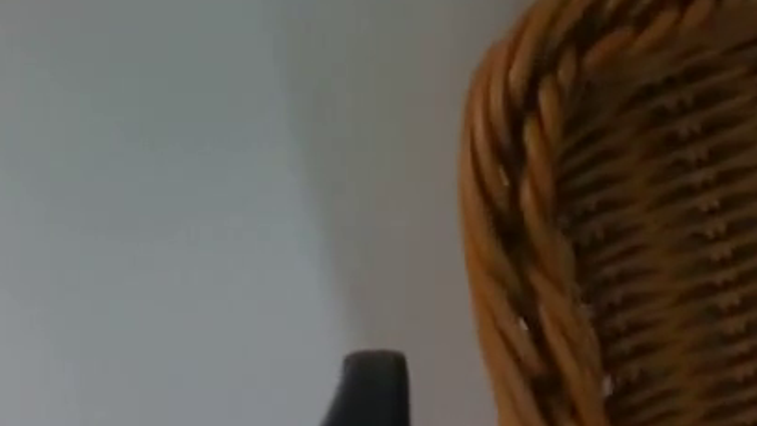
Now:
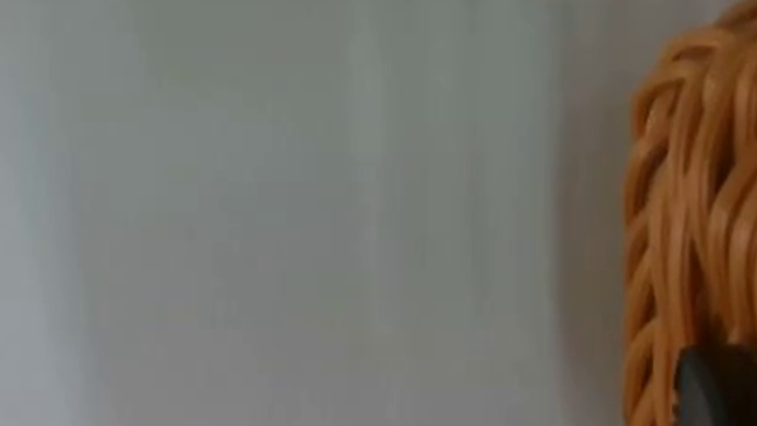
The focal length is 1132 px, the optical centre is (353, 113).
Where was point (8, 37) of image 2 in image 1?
[169, 209]
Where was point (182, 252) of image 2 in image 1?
[280, 403]
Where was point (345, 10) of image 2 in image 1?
[436, 219]
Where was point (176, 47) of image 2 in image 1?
[296, 232]
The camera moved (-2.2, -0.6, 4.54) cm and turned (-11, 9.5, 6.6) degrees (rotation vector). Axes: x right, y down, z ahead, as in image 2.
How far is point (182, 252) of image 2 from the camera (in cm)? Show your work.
Match in image 1: (280, 403)
Lens distortion: small
Corrected for the turn = (280, 403) rotated by (11, -9.5, -6.6) degrees = (114, 201)
Shift in x = 114 − 182 = -68 px
Pixels from centre = 114 − 353 = -239 px
Depth = (focal length × move right − pixels from centre × move ahead) ÷ shift = (1132 × (-2.2) − (-239) × 4.54) ÷ (-68) = (-2490.4 − (-1085.06)) ÷ (-68) = -1405.34 ÷ (-68) = 20.7 cm
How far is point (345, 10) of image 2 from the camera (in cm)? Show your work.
Match in image 1: (436, 219)
Lens distortion: small
Corrected for the turn = (436, 219) rotated by (11, -9.5, -6.6) degrees = (247, 2)
Shift in x = 247 − 345 = -98 px
Pixels from centre = 247 − 353 = -106 px
Depth = (focal length × move right − pixels from centre × move ahead) ÷ shift = (1132 × (-2.2) − (-106) × 4.54) ÷ (-98) = (-2490.4 − (-481.24)) ÷ (-98) = -2009.16 ÷ (-98) = 20.5 cm
